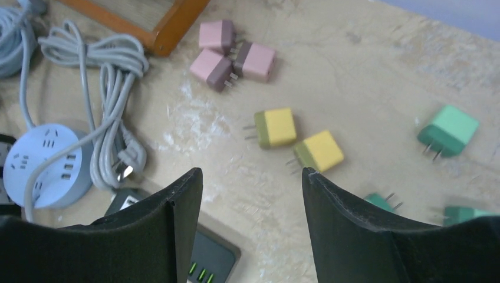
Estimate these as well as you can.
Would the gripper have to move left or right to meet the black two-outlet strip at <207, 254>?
left
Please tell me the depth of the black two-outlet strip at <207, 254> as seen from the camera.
around 0.269 metres
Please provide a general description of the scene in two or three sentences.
Several pink, yellow and green blocks with metal prongs are spread across a pale speckled surface. A bundled pale cord and a round blue and white object lie on the left, with a dark strip-like object near the bottom. Two black gripper fingers extend into view from the lower edge.
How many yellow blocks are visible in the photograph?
There are two yellow blocks visible.
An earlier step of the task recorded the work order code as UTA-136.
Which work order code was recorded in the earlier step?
The recorded work order code was UTA-136.
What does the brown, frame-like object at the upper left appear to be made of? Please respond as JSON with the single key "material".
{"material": "wood"}
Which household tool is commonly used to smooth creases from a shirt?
A clothes iron
